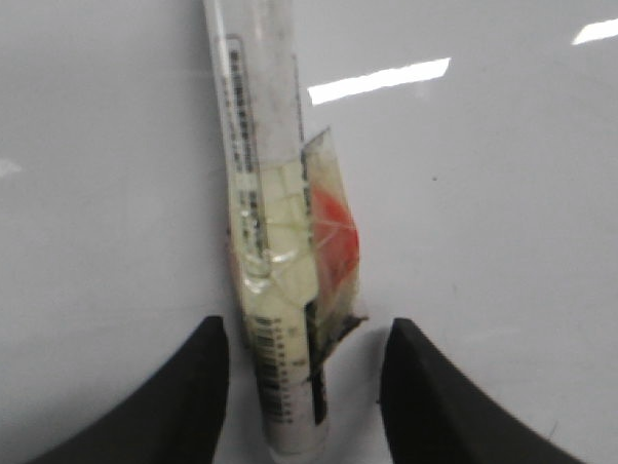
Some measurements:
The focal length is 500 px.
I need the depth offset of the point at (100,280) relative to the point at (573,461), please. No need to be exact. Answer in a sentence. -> Depth difference is 5 cm.
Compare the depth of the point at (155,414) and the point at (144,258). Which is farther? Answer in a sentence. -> The point at (144,258) is further away.
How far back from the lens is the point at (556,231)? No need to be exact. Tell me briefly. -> Close to 13 cm.
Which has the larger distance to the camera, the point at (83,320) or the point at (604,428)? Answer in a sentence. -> The point at (604,428) is deeper.
